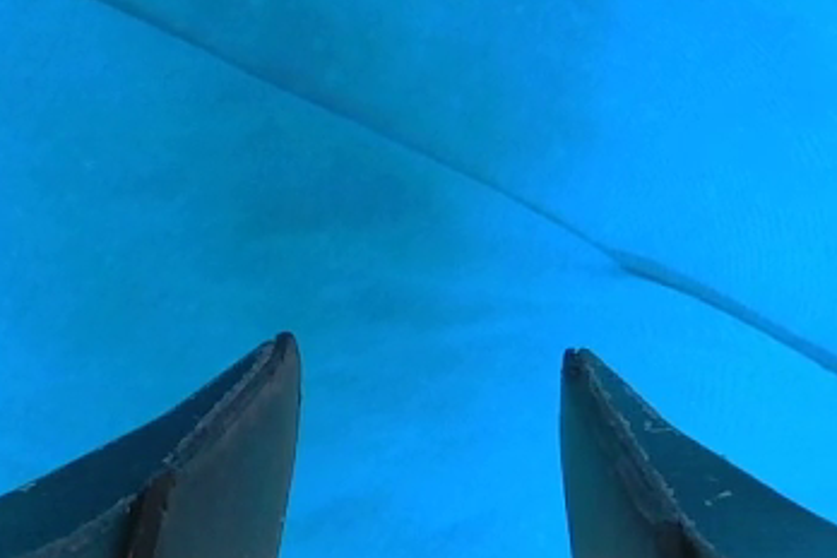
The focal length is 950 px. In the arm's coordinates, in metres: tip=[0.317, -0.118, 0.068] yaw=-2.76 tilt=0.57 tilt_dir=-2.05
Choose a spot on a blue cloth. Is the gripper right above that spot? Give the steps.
Blue cloth: pixel (754, 37)
Going straight down, the gripper lands at: (315, 212)
Error right in the picture ≈ 0.106 m
Error up in the picture ≈ 0.025 m
Picture right, in the arm's axes = (cos(yaw), sin(yaw)) = (cos(-2.76), sin(-2.76)) = (-0.928, -0.372)
Picture up, in the arm's axes = (-sin(yaw), cos(yaw)) = (0.372, -0.928)
Move = error right × picture right + error up × picture up = 0.106 × (-0.928, -0.372) + 0.025 × (0.372, -0.928) = (-0.089, -0.063) m
Target = tip + move = (0.317, -0.118) + (-0.089, -0.063) = (0.228, -0.181) m
Length of the move = √((-0.089)² + (-0.063)²) = 0.109 m
Lined up (within 0.02 m)? 0.109 ≥ 0.02, so no
